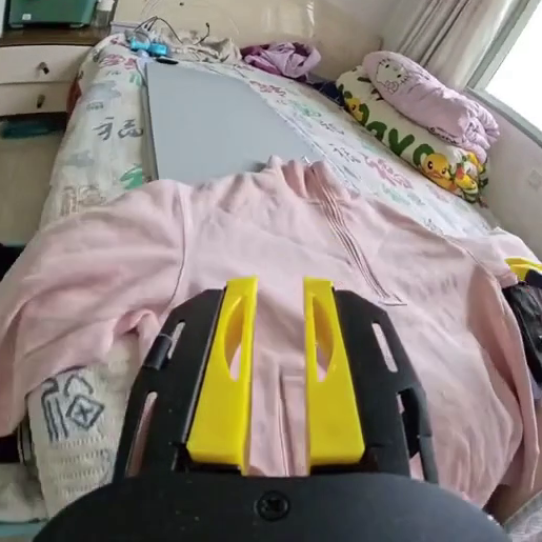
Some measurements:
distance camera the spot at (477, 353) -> The estimated depth of the spot at (477, 353) from the camera is 19.1 in.
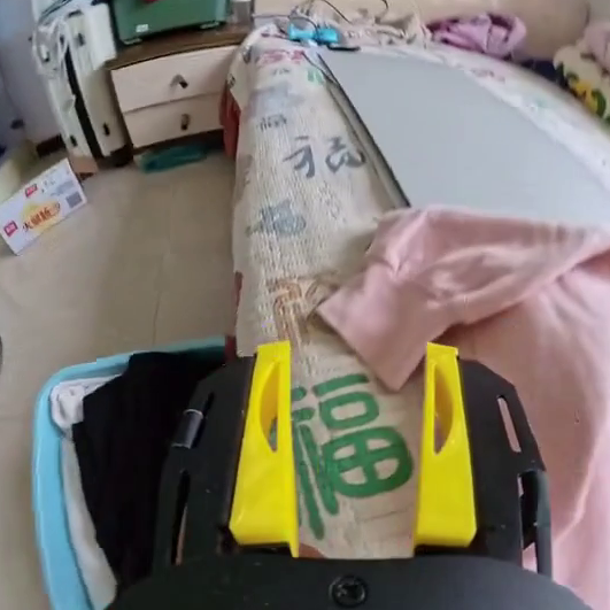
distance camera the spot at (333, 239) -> The estimated depth of the spot at (333, 239) from the camera is 14.8 in.
